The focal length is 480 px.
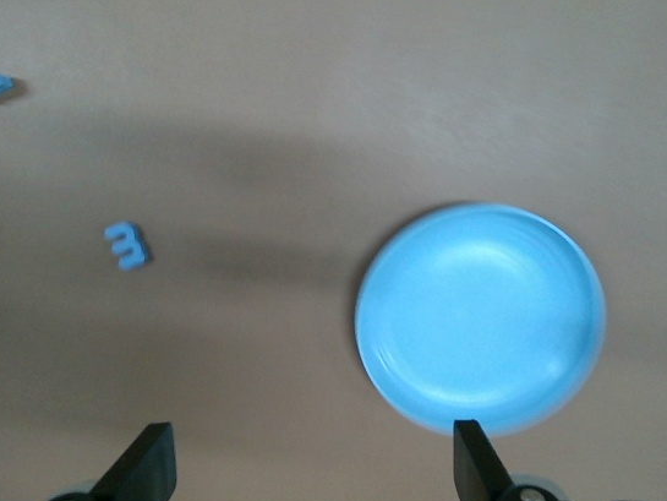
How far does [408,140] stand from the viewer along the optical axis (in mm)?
374

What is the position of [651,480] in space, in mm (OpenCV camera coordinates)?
(297, 215, 427)

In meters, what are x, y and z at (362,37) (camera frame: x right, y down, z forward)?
(0.022, -0.162, 0.360)

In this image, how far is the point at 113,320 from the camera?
1.389 feet

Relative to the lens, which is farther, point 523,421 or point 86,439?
point 86,439

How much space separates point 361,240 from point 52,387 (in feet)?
1.047

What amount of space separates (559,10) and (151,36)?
310mm

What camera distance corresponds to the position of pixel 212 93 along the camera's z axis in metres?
0.375

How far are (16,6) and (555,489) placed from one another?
24.24 inches

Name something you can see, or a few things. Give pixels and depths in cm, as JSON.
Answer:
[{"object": "blue plate", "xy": [481, 317], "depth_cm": 39.8}]

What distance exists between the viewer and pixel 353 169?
38.2 cm

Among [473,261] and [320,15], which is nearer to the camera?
[320,15]

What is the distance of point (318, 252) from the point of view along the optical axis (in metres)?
0.399

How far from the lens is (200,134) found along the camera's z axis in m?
0.383

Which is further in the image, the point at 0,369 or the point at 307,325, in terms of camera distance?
the point at 0,369

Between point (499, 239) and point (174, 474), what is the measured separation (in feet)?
1.013

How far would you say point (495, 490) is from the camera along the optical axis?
111 millimetres

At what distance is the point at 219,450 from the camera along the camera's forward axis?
44.7cm
